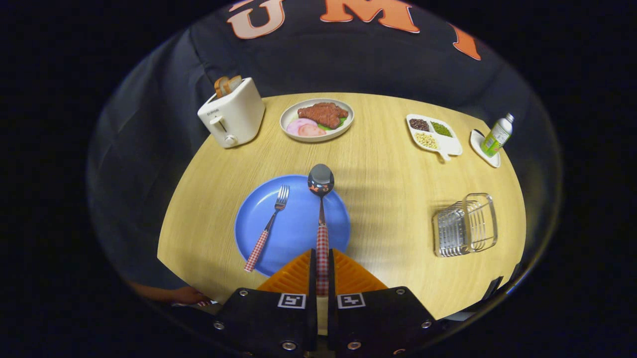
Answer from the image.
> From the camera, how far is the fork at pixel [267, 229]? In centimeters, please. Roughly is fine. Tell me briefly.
Approximately 25 cm.
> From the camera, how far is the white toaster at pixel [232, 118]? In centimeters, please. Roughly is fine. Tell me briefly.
Approximately 32 cm.
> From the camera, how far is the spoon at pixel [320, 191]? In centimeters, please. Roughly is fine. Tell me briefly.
Approximately 24 cm.
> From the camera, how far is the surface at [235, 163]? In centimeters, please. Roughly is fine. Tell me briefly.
Approximately 38 cm.
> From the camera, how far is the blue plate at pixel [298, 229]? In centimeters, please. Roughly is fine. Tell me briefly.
Approximately 27 cm.
